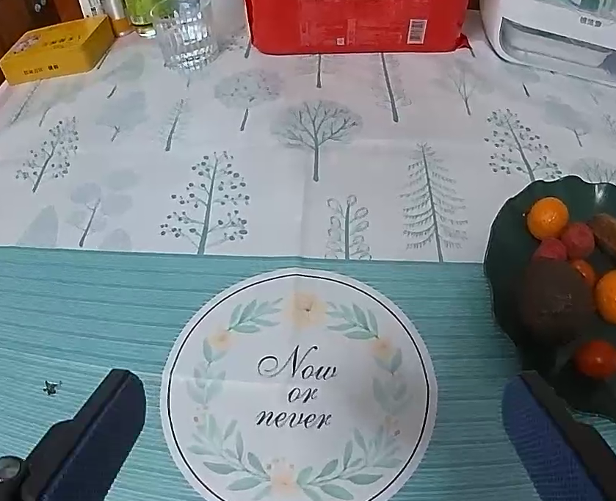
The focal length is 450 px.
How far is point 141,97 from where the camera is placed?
532mm

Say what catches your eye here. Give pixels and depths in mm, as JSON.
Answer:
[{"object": "tablecloth", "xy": [42, 311], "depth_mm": 362}]

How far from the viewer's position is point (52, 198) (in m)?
0.44

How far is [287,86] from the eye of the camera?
52.4cm

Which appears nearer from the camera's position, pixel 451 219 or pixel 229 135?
pixel 451 219

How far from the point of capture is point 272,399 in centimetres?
31.5

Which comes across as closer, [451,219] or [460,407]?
[460,407]

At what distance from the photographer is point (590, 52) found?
49.9 centimetres

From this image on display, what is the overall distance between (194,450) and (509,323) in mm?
249

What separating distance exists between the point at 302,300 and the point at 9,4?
1856 millimetres

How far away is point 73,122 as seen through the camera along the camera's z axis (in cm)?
51.5

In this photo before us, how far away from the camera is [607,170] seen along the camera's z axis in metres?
0.43

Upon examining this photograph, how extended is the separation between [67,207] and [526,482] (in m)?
0.49

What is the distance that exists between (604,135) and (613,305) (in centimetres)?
27.5

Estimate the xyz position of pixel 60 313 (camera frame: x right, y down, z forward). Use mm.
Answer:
(-223, 56, 361)

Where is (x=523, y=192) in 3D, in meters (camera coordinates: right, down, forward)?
(0.198, -0.054, 0.381)

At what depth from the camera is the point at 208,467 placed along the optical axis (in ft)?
0.94

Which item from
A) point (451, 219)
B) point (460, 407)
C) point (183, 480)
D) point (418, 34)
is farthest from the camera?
point (418, 34)
